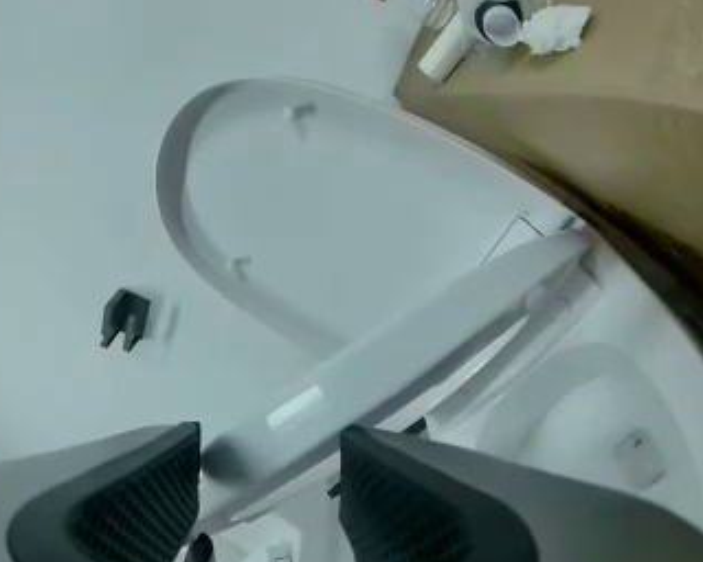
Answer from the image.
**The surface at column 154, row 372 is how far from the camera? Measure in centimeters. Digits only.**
94.5

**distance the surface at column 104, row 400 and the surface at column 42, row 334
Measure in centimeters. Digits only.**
35.2

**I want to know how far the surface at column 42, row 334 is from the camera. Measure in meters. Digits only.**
0.836

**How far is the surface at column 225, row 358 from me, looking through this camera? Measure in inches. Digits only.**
36.6

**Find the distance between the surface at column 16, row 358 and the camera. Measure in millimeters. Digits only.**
888

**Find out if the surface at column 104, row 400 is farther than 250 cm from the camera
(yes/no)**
No.

